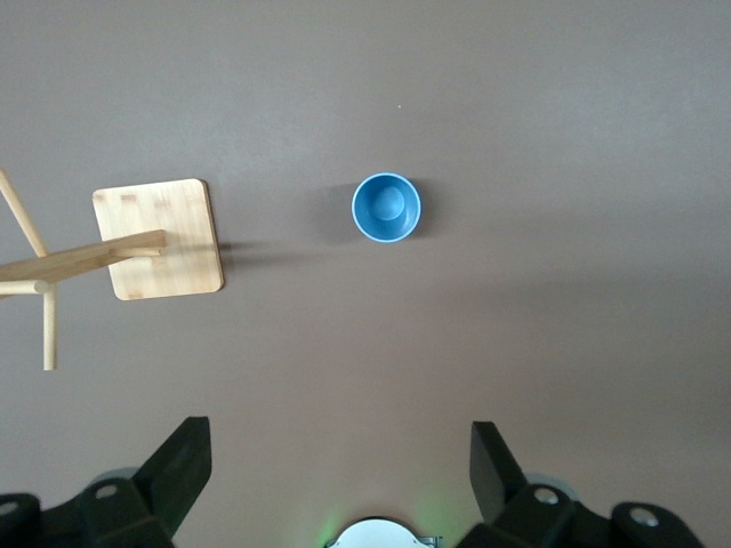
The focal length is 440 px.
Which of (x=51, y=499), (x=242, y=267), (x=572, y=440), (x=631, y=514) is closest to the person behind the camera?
(x=631, y=514)

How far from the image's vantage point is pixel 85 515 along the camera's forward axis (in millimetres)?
100

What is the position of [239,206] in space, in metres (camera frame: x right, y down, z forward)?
(-0.180, -0.101, 0.614)

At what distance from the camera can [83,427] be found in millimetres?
703

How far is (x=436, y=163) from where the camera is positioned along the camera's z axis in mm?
592

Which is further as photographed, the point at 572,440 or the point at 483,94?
the point at 572,440

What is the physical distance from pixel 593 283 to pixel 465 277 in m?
0.18

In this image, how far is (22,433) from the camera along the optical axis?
2.326ft

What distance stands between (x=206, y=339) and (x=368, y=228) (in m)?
0.31

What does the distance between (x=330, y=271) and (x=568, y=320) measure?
348 millimetres

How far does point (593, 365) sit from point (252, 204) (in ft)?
1.78

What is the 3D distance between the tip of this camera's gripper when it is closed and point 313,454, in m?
0.58

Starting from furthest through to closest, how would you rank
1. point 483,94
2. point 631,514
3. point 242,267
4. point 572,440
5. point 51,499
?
point 51,499, point 572,440, point 242,267, point 483,94, point 631,514

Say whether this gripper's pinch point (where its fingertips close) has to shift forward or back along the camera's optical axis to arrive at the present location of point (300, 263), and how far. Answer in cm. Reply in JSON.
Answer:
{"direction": "forward", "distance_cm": 46.5}

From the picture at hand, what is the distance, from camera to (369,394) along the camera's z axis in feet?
2.20

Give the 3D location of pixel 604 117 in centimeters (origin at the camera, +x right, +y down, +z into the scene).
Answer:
(30.6, -21.0, 57.0)

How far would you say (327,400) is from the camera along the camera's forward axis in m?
0.68

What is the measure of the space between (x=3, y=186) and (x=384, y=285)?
1.414 feet

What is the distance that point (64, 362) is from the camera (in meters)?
0.68

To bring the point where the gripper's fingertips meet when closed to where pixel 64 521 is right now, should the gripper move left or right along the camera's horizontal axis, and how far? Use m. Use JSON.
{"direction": "left", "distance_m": 0.061}

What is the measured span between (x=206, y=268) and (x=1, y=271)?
276mm

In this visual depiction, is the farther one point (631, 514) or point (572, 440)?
point (572, 440)

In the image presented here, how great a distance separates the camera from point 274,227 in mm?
619

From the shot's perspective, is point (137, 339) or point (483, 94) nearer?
point (483, 94)

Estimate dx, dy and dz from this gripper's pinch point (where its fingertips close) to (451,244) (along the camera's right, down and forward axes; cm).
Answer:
(12.5, -11.0, 45.2)

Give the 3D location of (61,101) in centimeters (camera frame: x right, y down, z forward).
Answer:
(-41.4, -23.9, 59.0)

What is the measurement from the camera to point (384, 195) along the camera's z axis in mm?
598
